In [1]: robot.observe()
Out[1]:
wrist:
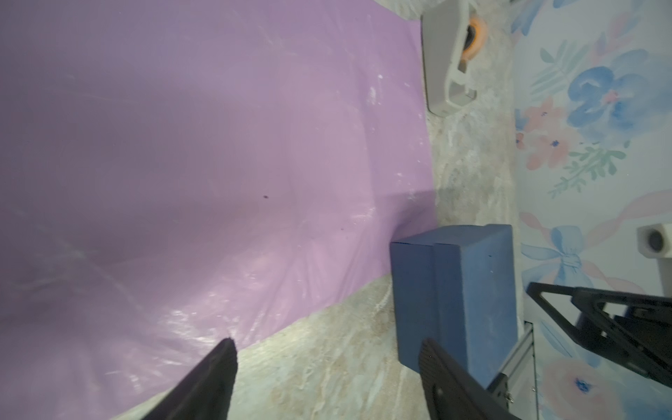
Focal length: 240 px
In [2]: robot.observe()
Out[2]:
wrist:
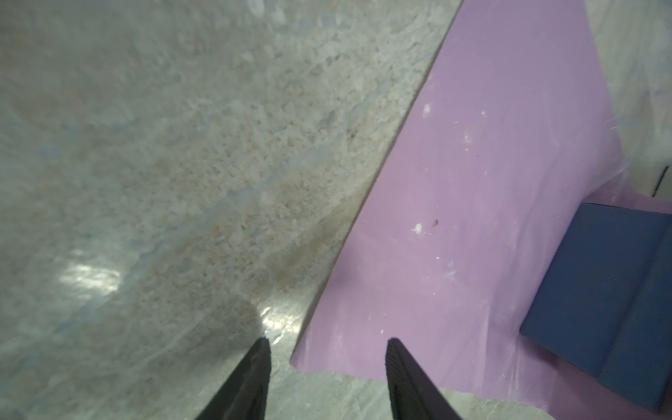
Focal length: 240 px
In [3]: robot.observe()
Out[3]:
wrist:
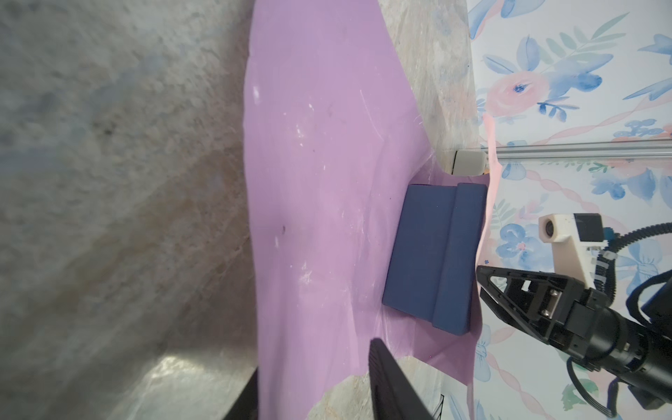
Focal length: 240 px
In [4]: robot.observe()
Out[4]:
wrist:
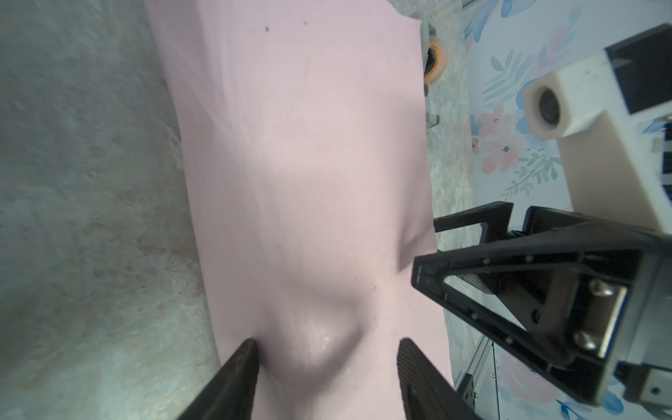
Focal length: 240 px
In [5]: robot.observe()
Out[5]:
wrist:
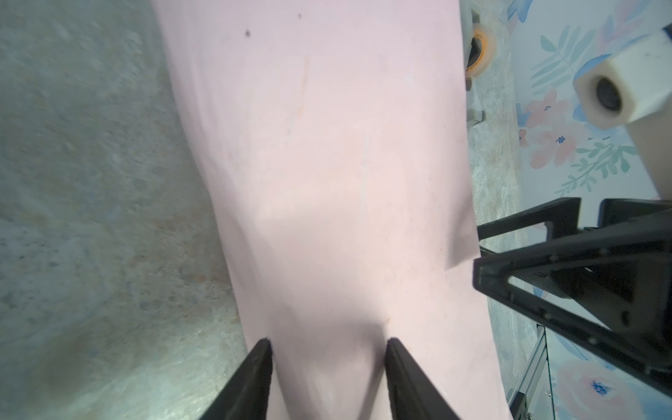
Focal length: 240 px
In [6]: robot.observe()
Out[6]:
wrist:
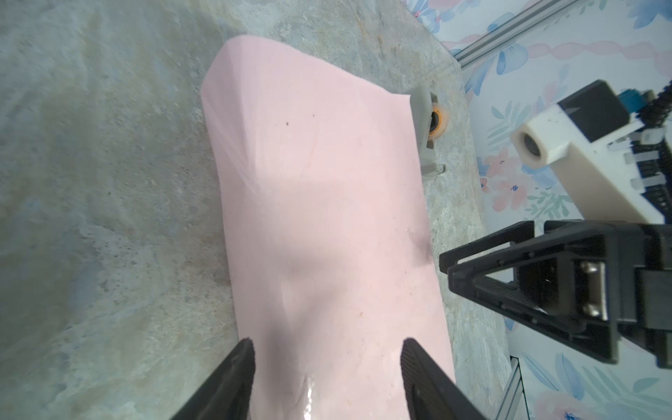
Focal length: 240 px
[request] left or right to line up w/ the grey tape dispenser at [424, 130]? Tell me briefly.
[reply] I'm going with right.
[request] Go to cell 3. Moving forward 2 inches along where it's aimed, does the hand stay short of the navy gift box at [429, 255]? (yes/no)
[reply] Yes.
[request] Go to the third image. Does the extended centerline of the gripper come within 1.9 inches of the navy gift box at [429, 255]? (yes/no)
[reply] No.
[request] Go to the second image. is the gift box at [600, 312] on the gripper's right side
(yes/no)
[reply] Yes.
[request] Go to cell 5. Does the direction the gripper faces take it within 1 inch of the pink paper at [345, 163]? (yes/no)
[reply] No.
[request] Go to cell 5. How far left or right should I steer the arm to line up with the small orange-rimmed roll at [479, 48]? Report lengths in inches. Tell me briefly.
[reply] 6.0 inches to the right, approximately.
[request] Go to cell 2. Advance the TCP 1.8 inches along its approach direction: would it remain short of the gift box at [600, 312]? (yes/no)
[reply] Yes.
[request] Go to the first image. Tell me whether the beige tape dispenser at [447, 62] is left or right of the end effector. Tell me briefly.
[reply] right
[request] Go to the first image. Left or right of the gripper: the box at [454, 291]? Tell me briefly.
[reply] Right for the box at [454, 291].
